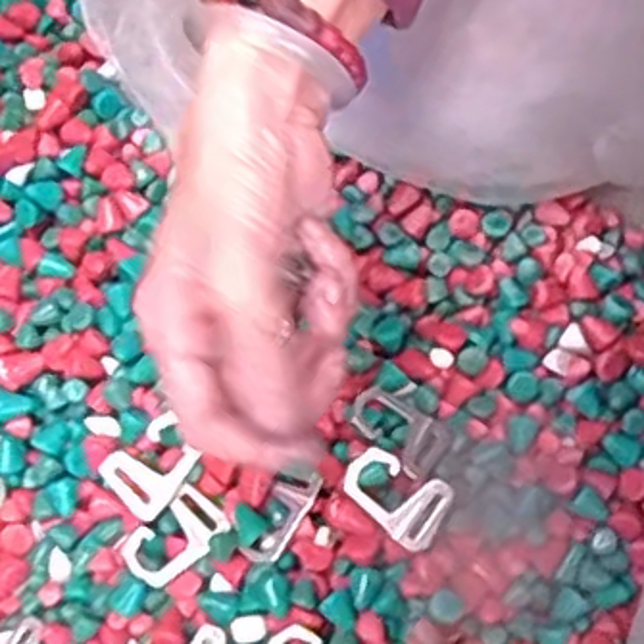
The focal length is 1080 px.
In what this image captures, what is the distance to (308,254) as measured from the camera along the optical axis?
1.238ft

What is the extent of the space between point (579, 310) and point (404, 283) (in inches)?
3.16

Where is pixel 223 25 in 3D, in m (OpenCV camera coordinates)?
(-0.033, -0.101, 0.369)

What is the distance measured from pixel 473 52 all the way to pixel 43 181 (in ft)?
0.718

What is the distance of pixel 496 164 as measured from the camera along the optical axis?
1.588 feet

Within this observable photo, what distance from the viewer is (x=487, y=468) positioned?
18.14 inches

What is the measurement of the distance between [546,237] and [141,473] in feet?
0.720

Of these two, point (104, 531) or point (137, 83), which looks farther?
point (137, 83)

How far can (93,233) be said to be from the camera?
1.693 ft

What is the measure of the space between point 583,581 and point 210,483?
0.159m

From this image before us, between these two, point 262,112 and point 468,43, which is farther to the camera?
point 468,43

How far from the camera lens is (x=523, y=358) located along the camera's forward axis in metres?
0.488

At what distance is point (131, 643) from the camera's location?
17.31 inches

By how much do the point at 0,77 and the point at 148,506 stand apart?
0.237m

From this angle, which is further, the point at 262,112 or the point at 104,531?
the point at 104,531

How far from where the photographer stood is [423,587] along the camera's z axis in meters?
0.439

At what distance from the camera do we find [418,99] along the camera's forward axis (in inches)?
19.10

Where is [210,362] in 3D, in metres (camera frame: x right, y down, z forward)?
(-0.037, 0.013, 0.360)

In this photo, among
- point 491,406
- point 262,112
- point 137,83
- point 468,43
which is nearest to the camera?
point 262,112

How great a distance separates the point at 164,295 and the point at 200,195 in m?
0.035

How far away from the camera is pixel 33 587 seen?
0.459 metres

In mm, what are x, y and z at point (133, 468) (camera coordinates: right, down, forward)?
(-77, 60, 446)

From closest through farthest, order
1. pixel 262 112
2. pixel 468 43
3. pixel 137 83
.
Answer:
pixel 262 112 → pixel 468 43 → pixel 137 83
